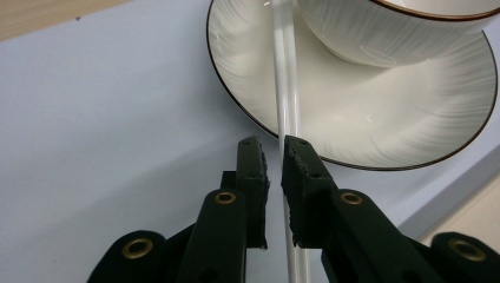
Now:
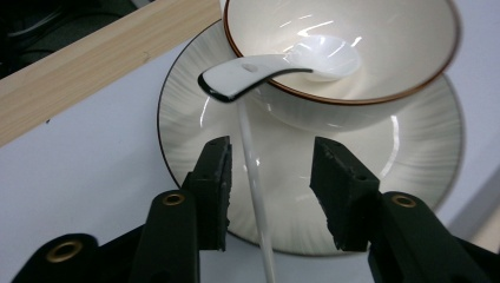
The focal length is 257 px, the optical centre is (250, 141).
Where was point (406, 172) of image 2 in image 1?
[434, 120]
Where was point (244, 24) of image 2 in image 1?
out of view
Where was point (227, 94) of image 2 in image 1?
moved
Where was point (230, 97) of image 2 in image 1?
moved
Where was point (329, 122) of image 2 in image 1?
[388, 43]
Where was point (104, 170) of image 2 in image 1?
[136, 75]
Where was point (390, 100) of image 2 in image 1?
[458, 21]
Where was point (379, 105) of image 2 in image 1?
[446, 25]
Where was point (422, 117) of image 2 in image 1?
[456, 75]
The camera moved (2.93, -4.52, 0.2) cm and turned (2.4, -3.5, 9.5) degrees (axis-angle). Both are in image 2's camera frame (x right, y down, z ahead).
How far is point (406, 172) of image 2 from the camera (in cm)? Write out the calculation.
Same point in image 1: (434, 120)
Lens distortion: small
With the camera's turn undone = (434, 120) rotated by (-2.4, 3.5, -9.5) degrees = (452, 97)
Shift in y = 97 - 172 = -75 px
Pixels from centre = 97 - 141 = -44 px
Depth = (focal length * move down - pixels from centre * move ahead) / shift = (257 * (-4.52) - (-44) * 0.2) / (-75) = (-1161.64 - (-8.8)) / (-75) = -1152.84 / (-75) = 15.4 cm
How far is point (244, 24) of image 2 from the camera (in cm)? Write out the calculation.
Same point in image 1: out of view, so can't triangulate
Depth ≈ 15.0 cm
